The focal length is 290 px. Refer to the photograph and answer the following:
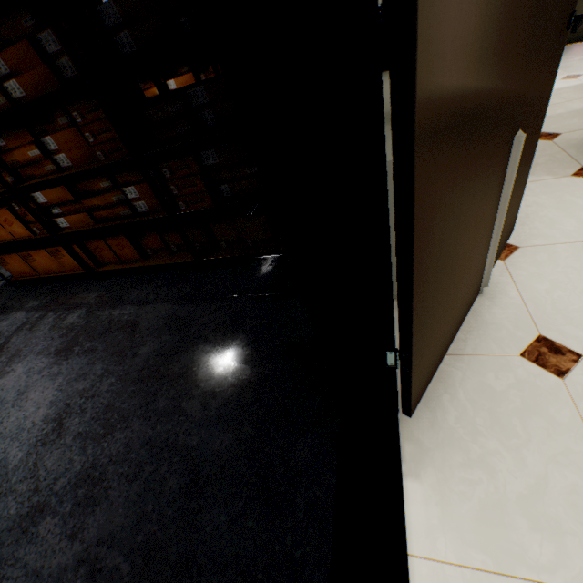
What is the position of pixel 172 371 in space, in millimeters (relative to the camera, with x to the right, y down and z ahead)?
(-714, 479, 1751)

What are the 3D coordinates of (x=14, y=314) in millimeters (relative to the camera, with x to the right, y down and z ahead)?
(-2671, 224, 2807)

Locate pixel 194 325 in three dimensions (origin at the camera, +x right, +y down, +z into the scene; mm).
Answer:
(-664, 234, 1994)

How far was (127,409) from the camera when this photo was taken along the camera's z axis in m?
1.64

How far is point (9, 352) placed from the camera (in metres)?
2.36

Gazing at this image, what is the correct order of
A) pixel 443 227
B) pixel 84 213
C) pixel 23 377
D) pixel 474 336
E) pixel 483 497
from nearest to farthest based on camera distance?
pixel 443 227
pixel 483 497
pixel 474 336
pixel 23 377
pixel 84 213

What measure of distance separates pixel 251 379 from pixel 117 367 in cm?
98

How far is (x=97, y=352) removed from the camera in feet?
6.78

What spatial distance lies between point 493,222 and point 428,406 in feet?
2.72

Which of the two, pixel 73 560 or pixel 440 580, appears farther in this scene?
pixel 73 560

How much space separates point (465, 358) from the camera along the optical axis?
1.33 metres

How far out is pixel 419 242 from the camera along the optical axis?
0.66 m

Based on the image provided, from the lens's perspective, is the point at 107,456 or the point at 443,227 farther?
the point at 107,456

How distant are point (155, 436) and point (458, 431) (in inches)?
54.7

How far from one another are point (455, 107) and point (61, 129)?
237 centimetres

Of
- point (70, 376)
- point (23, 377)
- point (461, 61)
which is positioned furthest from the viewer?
point (23, 377)

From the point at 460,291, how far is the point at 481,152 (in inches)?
22.1

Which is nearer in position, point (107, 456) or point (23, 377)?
point (107, 456)

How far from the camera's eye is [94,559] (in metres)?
1.15

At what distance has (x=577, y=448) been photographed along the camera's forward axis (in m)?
1.00

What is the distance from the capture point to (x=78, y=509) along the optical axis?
4.29 feet

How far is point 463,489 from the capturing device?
3.31ft

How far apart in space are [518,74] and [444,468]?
1.29 m
